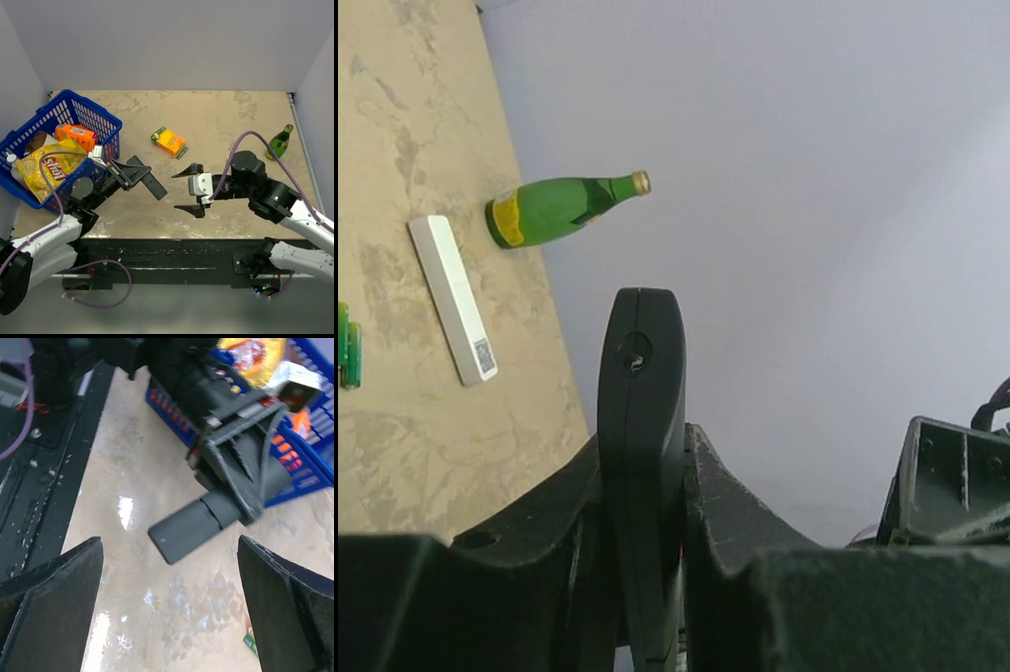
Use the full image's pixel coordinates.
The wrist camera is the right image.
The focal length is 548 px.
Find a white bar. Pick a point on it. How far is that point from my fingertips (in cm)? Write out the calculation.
Where the fingertips would meet: at (653, 431), depth ≈ 14.8 cm
White bar: at (452, 298), depth ≈ 46.3 cm
Forward = object depth - fingertip depth = 46.3 - 14.8 = 31.5 cm
Right of the fingertips ≈ -18.9 cm
Down from the fingertips ≈ -6.0 cm
Total distance = √(forward² + right² + down²) = √(31.5² + (-18.9)² + (-6.0)²) = 37.2 cm
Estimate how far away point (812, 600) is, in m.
0.030
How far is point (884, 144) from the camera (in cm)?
75.4
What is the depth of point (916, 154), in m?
0.750
